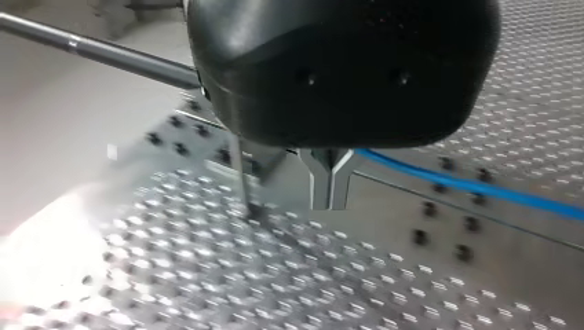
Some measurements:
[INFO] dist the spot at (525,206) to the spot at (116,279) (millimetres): 300
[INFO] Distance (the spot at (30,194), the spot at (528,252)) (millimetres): 1432
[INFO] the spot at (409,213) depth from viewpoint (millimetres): 317
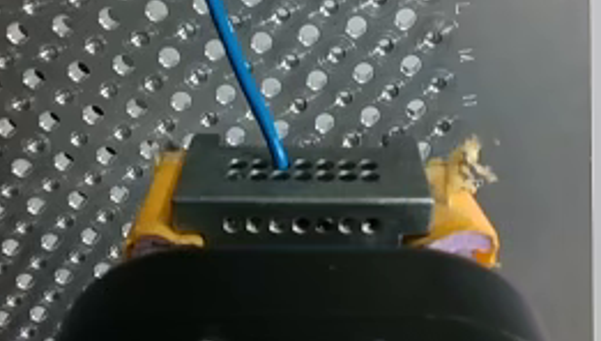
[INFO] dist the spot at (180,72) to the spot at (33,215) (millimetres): 105
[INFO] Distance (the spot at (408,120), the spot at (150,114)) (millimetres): 114
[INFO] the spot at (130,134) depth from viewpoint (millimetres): 309
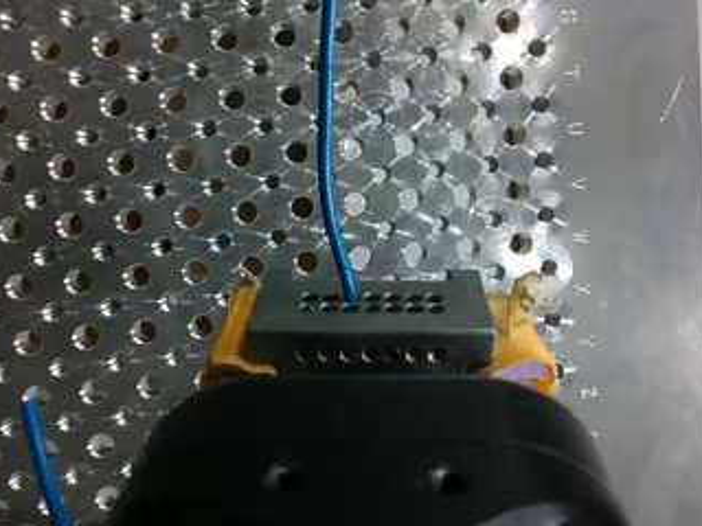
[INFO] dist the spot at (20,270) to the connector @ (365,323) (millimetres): 170
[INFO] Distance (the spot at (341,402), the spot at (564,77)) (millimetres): 197
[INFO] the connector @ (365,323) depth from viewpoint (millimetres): 111
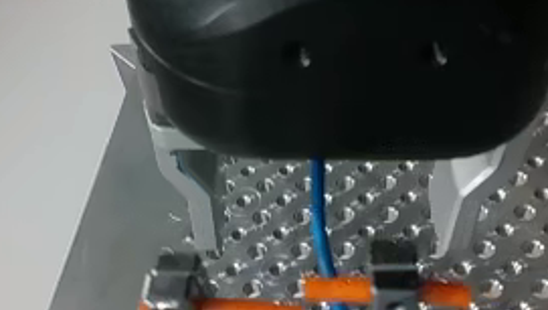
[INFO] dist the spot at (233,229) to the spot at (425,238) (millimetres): 89
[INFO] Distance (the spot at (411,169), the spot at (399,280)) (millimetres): 239
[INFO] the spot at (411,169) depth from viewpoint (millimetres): 304
